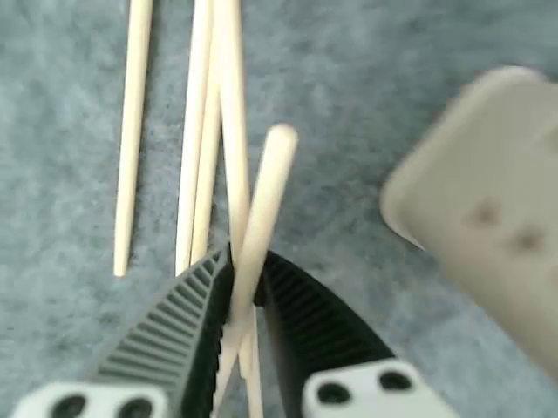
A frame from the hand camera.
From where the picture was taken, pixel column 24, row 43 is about 11.9 centimeters away.
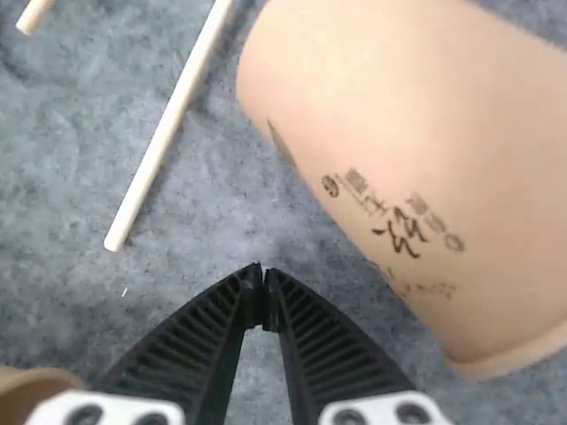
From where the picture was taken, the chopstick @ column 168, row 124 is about 13.6 centimeters away.
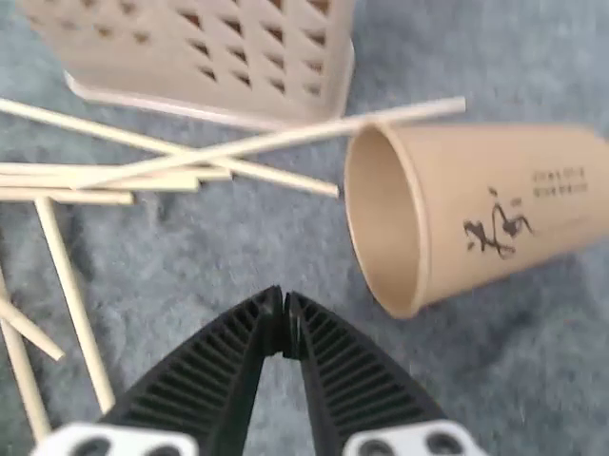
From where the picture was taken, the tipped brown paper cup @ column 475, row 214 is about 13.0 centimeters away.
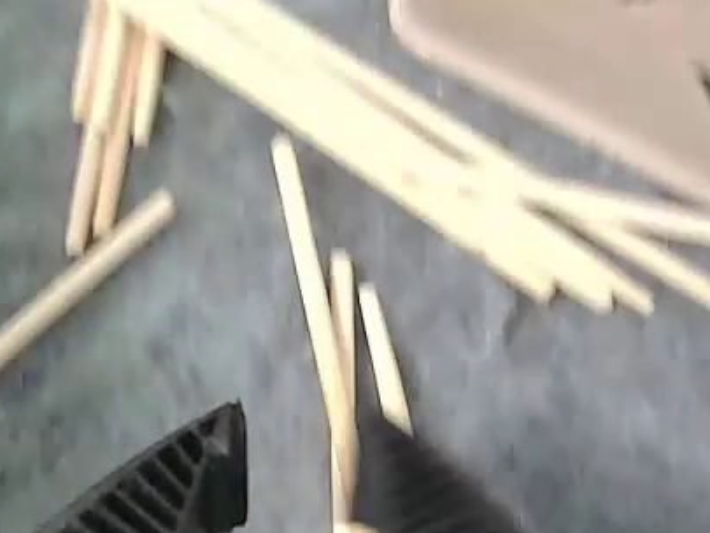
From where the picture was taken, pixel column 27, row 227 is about 20.3 centimeters away.
